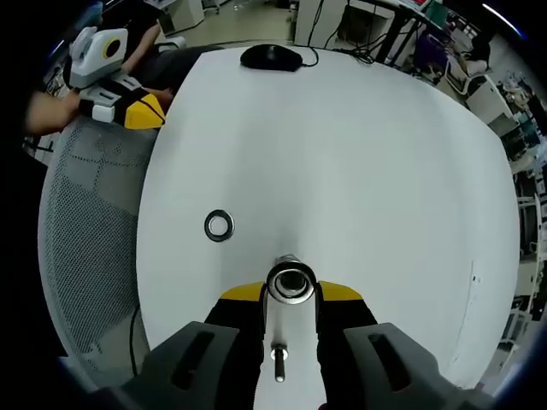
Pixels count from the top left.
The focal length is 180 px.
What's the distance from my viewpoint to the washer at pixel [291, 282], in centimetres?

Depth: 12.6 centimetres.

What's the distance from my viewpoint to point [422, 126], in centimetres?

Depth: 25.0 centimetres.

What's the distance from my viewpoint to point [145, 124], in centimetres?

Depth: 14.3 centimetres.

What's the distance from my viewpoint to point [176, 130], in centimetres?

Depth: 22.4 centimetres.

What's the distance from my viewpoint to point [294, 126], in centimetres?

Depth: 22.9 centimetres.

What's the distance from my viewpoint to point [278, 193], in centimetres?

Depth: 20.8 centimetres.

